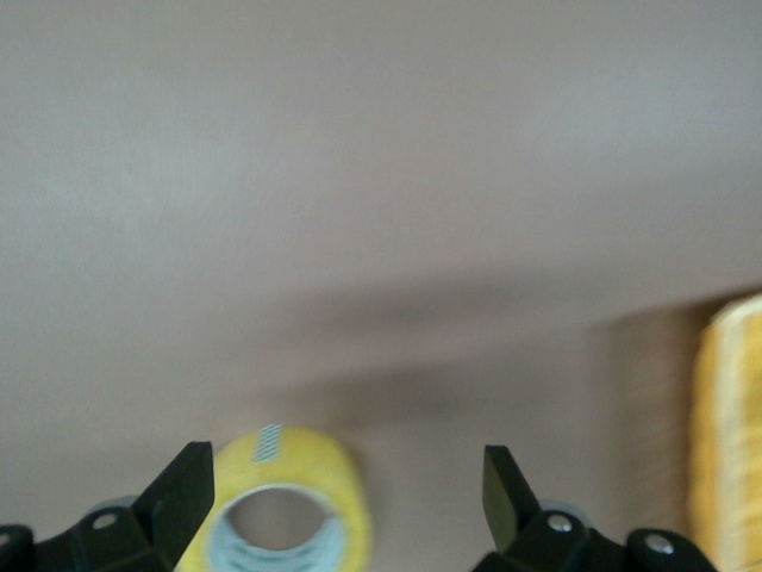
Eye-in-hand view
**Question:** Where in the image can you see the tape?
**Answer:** (286,507)

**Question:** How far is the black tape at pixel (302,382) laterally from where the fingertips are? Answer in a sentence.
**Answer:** I don't see any black tape in this image.

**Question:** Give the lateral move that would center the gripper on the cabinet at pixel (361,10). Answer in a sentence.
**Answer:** I can't answer that: there isn't a cabinet in the photo.

